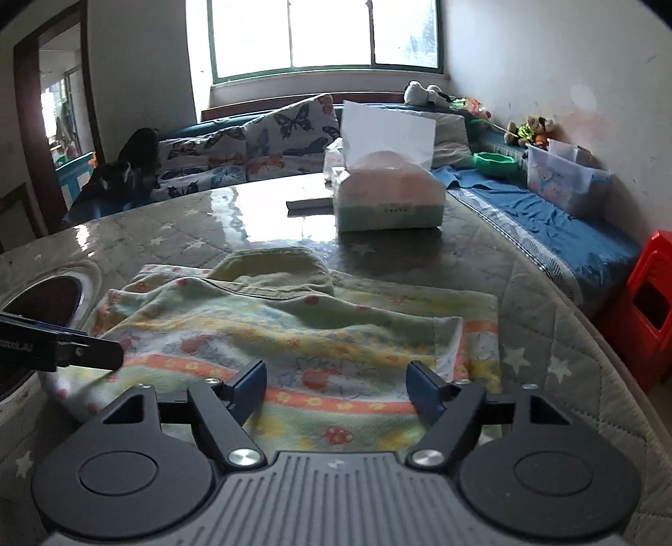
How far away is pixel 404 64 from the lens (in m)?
2.197

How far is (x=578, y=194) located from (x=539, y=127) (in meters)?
0.547

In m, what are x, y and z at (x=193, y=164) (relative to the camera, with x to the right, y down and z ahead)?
(-0.829, -0.741, 1.589)

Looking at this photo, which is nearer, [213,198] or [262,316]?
[262,316]

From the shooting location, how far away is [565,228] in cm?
99.5

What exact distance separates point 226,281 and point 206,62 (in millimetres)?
2528

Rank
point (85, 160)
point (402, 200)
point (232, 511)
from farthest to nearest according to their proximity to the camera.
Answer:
point (85, 160), point (402, 200), point (232, 511)

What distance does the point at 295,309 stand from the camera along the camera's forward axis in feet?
0.692

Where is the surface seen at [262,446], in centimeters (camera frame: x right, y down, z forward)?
(-3.4, 7.2, 13.0)

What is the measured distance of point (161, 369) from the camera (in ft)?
0.516

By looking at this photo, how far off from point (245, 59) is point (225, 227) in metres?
2.591

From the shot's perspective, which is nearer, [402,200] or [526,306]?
[526,306]

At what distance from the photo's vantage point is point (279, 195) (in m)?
0.456

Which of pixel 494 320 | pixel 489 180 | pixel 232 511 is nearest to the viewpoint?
pixel 232 511

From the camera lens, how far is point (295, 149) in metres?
1.665

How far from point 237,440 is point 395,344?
140 millimetres

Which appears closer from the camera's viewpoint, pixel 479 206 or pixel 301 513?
pixel 301 513

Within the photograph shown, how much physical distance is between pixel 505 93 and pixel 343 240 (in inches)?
84.08

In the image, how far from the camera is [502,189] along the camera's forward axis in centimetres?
131.2

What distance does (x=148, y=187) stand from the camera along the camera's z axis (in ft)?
5.064

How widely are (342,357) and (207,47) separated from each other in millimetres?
2829

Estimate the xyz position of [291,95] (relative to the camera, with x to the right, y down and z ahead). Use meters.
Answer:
(-0.355, -1.581, 2.152)

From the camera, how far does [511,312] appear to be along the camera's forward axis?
22.3 cm
